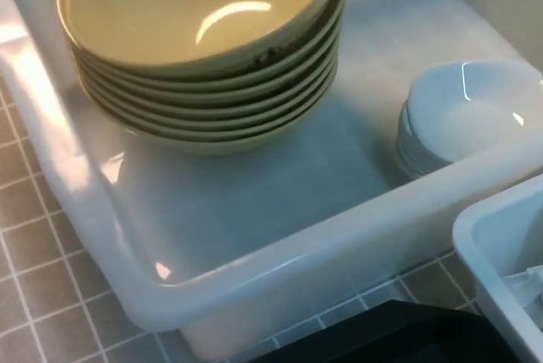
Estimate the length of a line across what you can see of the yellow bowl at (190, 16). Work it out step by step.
Actual size: about 19.2 cm
Opposite edges: (60, 16), (317, 16)
Size in pixels = 317 - 60 = 257 px
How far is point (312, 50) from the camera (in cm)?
52.4
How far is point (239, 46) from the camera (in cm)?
47.5
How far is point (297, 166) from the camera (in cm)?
63.9
